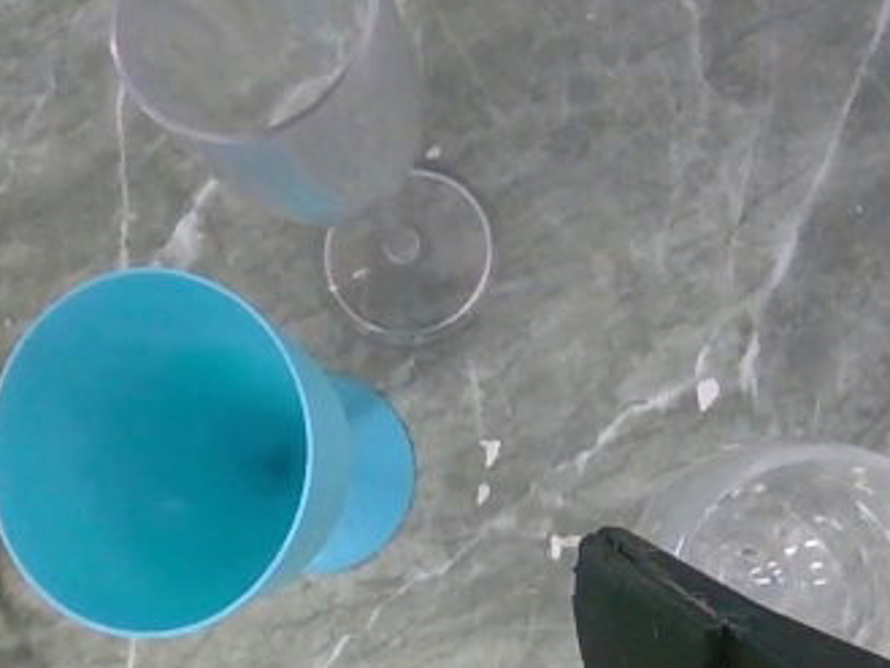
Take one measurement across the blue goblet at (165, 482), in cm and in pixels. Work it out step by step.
Physical size: about 9.1 cm
Endpoints: (65, 616), (278, 333)
Apparent size = sqrt((278 - 65)^2 + (616 - 333)^2) = 354 px
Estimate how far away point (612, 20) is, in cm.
39.1
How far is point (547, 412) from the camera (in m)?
0.39
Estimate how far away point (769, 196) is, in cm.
37.3
